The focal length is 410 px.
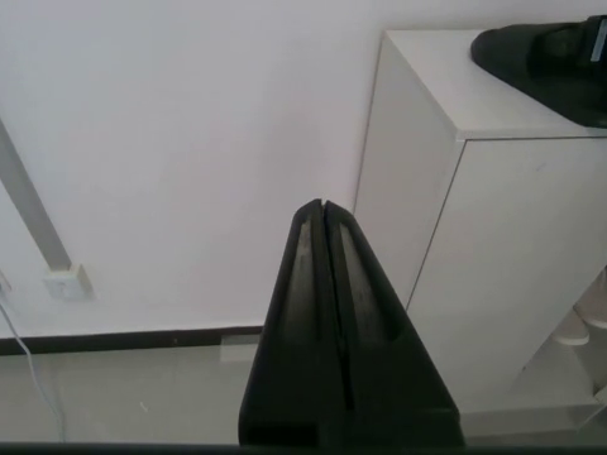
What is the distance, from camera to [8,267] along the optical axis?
85.5 centimetres

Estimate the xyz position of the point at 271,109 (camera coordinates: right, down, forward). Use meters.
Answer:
(-0.053, -0.191, 0.673)

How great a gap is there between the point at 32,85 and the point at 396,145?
0.540m

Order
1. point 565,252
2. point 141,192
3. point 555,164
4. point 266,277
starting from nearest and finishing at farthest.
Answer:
point 555,164, point 565,252, point 141,192, point 266,277

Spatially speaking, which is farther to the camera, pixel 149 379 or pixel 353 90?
pixel 149 379

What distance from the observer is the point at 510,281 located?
0.541m

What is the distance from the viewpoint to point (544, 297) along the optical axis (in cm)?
58.7

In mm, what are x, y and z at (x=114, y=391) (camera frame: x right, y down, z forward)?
(-475, 411, 1014)

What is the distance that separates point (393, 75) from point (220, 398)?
0.846 metres

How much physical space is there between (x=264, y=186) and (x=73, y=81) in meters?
0.348

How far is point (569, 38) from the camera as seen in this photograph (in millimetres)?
433

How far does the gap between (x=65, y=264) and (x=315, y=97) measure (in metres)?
0.621

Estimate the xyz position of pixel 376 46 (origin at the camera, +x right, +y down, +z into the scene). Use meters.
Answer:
(0.107, -0.269, 0.620)

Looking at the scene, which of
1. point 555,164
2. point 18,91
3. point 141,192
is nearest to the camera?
point 555,164

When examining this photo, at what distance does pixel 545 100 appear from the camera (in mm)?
418

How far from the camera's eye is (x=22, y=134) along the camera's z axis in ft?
2.142

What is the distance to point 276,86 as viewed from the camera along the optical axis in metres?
0.648

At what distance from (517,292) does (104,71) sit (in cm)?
66.4

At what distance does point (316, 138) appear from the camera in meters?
0.718

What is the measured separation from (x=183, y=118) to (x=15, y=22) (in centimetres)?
25.1

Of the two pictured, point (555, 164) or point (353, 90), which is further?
point (353, 90)

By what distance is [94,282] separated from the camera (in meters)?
0.909

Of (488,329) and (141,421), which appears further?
(141,421)
